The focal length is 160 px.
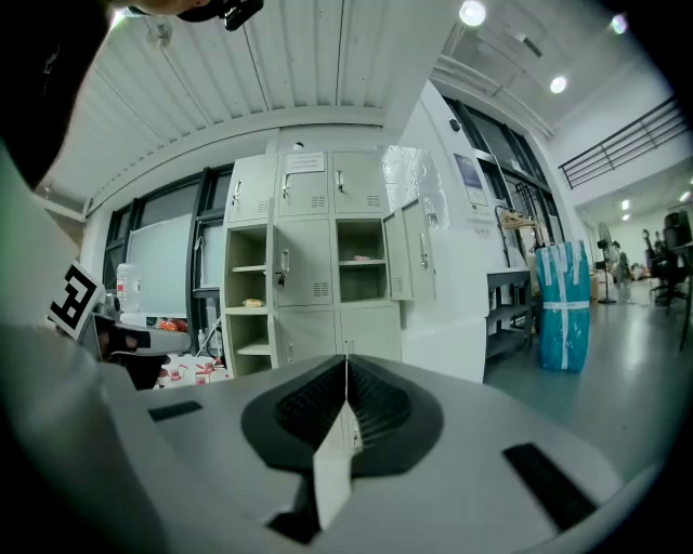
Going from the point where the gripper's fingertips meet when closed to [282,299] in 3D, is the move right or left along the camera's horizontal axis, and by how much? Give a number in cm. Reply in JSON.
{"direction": "left", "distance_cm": 29.1}

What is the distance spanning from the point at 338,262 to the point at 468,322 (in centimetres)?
75.4

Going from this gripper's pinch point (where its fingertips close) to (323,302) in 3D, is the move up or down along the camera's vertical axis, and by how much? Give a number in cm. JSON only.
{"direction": "down", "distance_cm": 8.5}

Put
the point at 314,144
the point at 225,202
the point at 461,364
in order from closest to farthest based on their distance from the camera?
the point at 461,364, the point at 314,144, the point at 225,202

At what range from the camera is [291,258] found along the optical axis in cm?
76.0

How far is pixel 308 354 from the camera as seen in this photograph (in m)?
0.72

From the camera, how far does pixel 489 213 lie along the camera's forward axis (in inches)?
55.00

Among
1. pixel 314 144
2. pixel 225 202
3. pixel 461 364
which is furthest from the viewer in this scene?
pixel 225 202

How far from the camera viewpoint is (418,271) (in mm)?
626

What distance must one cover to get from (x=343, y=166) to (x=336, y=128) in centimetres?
104.7

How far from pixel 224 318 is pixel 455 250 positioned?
48.93 inches

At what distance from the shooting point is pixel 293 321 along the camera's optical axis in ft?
2.39

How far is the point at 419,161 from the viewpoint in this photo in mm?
937

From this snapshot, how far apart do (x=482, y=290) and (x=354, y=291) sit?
0.81 metres

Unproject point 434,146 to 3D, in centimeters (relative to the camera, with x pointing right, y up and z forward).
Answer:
(101.5, 143.3, 143.0)

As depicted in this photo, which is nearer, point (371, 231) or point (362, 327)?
point (362, 327)

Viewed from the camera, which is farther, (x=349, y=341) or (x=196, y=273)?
(x=196, y=273)

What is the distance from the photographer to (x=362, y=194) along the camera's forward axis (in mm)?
821

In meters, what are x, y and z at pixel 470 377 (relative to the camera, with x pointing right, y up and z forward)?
(0.707, -0.589, 0.689)

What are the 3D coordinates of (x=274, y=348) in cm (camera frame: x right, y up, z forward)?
(-23.8, -25.7, 49.5)

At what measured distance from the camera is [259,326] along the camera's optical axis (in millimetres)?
1071

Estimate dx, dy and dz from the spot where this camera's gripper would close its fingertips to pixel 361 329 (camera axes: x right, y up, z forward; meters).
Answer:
(0.083, -0.217, 0.642)

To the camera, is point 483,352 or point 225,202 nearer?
point 483,352

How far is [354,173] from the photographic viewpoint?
83.2 centimetres

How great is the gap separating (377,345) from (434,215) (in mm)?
778

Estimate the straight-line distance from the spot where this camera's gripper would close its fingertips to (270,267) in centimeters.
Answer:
48.8

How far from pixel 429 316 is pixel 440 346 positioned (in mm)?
171
